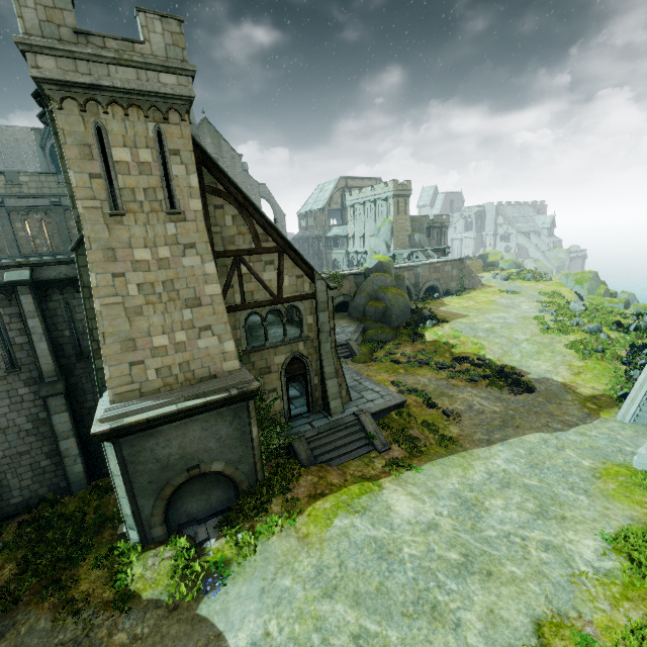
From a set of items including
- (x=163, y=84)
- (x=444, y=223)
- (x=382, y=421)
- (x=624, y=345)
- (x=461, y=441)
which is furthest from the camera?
(x=444, y=223)

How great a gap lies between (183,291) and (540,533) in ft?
48.6

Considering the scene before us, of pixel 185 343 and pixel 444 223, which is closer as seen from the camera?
pixel 185 343

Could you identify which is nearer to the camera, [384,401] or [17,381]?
[17,381]

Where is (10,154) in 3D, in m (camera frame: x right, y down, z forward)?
(-60.45, -32.71, 62.50)

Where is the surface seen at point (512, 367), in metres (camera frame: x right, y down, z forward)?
(13.82, 3.22, 23.72)

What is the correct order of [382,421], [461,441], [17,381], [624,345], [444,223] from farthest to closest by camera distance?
[444,223]
[624,345]
[382,421]
[461,441]
[17,381]

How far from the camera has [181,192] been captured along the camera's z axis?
10.7 meters

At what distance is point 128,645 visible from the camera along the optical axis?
8766 millimetres

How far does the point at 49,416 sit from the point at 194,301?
26.4 ft

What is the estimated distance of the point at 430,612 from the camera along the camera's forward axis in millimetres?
8836

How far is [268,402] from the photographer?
52.5 feet

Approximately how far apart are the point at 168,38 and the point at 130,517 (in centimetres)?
1526

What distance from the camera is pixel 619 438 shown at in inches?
620

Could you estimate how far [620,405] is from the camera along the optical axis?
18406 mm

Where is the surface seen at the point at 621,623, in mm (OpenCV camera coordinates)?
(7643, 7695, 8305)

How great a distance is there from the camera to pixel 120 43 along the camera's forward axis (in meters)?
9.05

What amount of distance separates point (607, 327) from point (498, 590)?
27346mm

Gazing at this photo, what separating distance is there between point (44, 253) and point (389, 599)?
30.4 metres

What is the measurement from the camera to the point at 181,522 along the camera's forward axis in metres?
12.4

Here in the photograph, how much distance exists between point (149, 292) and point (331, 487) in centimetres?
1029

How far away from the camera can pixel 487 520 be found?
11820 mm

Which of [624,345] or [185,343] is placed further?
[624,345]
